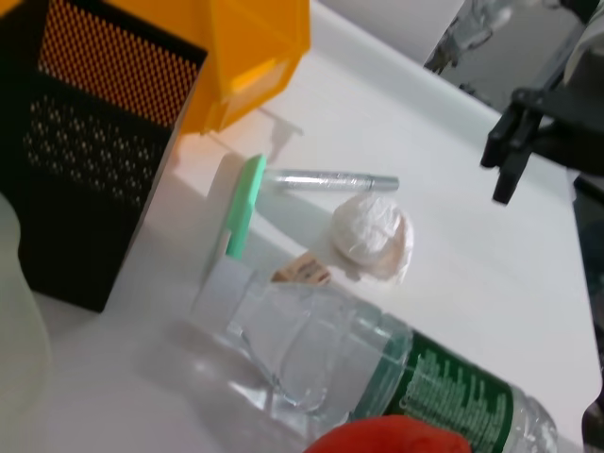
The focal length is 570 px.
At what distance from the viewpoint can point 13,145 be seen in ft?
0.708

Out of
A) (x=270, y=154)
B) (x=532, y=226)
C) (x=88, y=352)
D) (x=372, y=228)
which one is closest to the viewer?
(x=88, y=352)

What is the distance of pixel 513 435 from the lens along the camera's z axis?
0.257 metres

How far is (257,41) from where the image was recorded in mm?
431

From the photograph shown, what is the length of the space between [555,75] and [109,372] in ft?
5.962

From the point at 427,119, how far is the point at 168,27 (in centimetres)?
34.5

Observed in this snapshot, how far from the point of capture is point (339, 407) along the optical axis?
10.01 inches

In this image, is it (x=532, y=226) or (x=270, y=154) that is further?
(x=532, y=226)

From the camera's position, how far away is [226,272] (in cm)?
26.5

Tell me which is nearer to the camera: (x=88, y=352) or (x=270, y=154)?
(x=88, y=352)

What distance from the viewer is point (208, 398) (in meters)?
0.265

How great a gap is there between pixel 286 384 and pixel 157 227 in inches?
4.82

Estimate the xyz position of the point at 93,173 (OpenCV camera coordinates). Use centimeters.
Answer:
(-7.7, -2.1, 22.1)

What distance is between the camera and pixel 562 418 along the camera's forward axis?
367 millimetres

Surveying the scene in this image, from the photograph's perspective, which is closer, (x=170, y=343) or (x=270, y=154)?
(x=170, y=343)

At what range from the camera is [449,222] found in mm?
475

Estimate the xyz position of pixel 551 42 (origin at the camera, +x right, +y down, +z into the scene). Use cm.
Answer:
(82.9, -60.3, 188.0)

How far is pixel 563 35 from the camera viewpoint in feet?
6.057

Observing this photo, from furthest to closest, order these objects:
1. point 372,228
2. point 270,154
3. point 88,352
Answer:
point 270,154
point 372,228
point 88,352

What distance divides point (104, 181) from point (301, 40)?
0.833 ft

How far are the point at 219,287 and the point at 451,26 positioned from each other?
5.740 ft

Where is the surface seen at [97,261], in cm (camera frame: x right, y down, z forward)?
(-8.6, 1.4, 25.0)

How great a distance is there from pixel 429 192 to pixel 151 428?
1.071ft
